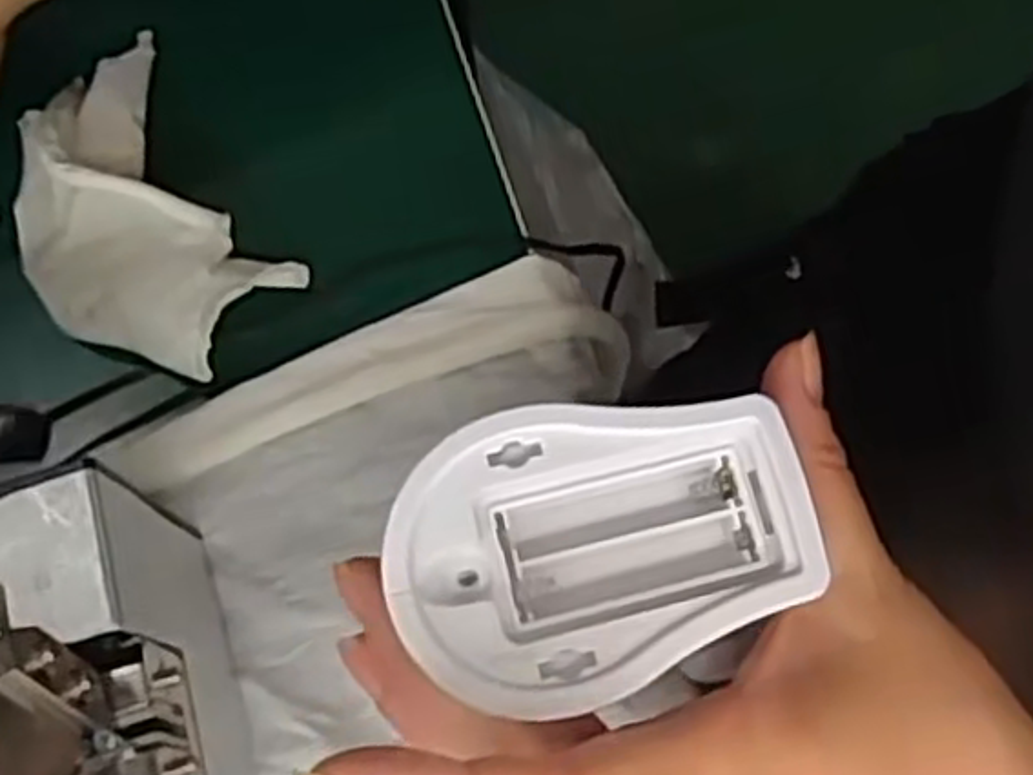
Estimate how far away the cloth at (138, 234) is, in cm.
35.9
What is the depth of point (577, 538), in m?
0.235
